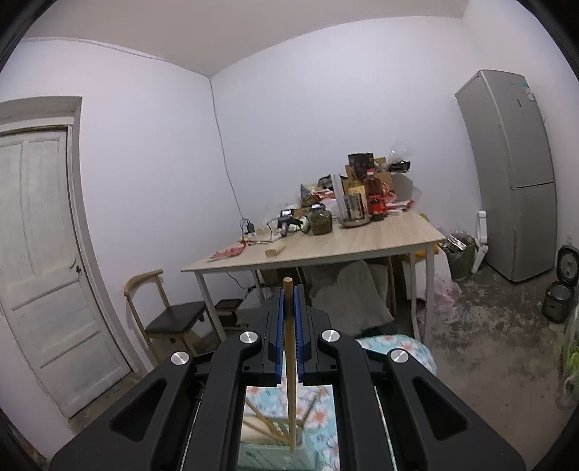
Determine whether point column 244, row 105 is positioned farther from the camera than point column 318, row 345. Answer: Yep.
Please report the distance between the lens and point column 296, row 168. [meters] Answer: 2.12 m.
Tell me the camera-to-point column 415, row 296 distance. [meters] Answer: 1.25 m.
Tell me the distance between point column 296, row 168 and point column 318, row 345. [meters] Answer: 2.18 m.
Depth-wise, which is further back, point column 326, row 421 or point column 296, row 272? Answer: Point column 296, row 272.
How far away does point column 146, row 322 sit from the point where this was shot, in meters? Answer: 1.24 m.
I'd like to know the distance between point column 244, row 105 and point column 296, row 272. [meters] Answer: 1.90 m.
